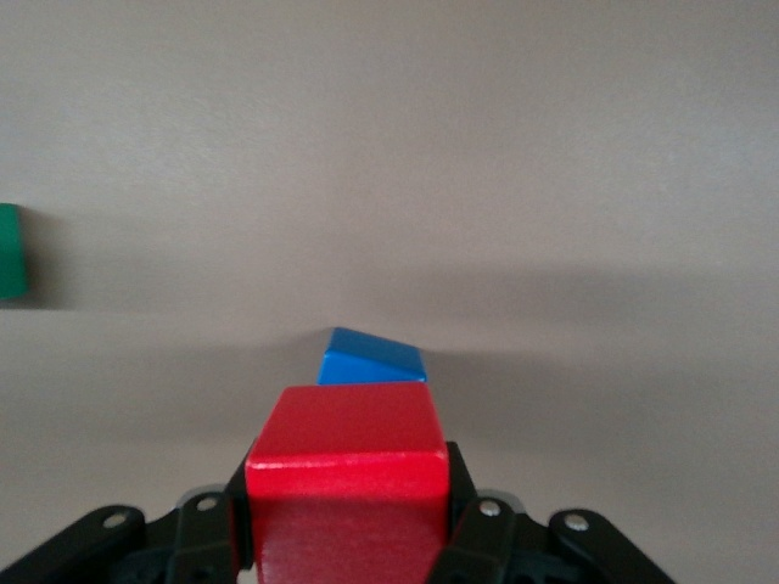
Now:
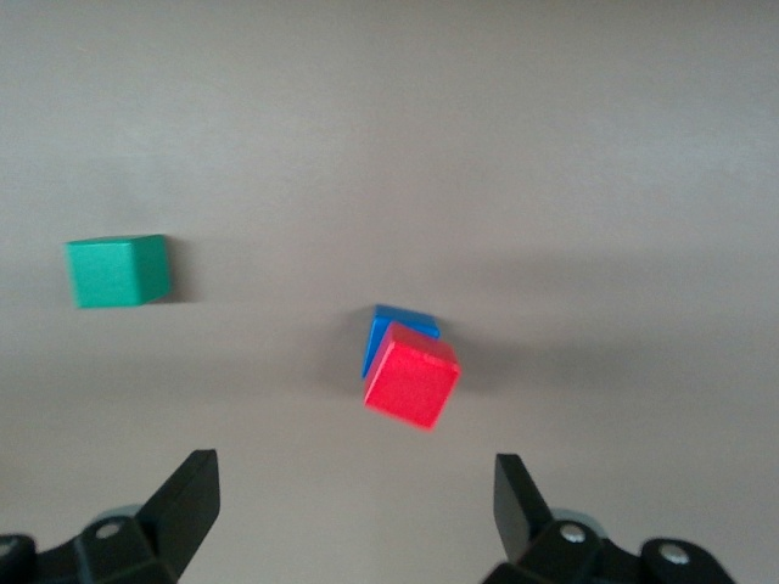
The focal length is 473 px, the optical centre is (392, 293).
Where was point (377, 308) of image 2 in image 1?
[334, 334]
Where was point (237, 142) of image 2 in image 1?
[136, 73]
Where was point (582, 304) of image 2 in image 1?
[632, 343]
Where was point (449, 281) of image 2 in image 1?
[443, 299]
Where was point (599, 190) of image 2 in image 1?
[669, 178]
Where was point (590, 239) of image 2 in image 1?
[651, 248]
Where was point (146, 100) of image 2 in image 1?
out of view
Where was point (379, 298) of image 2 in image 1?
[337, 319]
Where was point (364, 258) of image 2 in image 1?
[320, 258]
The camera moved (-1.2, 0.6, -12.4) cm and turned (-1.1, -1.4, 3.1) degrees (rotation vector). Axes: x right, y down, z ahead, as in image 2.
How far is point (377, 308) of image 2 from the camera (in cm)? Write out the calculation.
In image 1: (334, 334)
Lens distortion: small
Without the rotation = (334, 334) rotated by (1.1, 1.4, -3.1) degrees = (348, 328)
Disparity in x = 348 - 377 = -29 px
Pixels from centre = 348 - 392 = -44 px
Depth = (focal length * move right - pixels from centre * move ahead) / disparity = (473 * (-1.2) - (-44) * (-12.4)) / (-29) = (-567.6 - 545.6) / (-29) = -1113.2 / (-29) = 38.4 cm
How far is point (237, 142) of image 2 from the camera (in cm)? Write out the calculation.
In image 1: (136, 73)
Lens distortion: small
Without the rotation = (136, 73) rotated by (1.1, 1.4, -3.1) degrees = (137, 79)
Disparity in x = 137 - 237 = -100 px
Pixels from centre = 137 - 392 = -255 px
Depth = (focal length * move right - pixels from centre * move ahead) / disparity = (473 * (-1.2) - (-255) * (-12.4)) / (-100) = (-567.6 - 3162) / (-100) = -3729.6 / (-100) = 37.3 cm
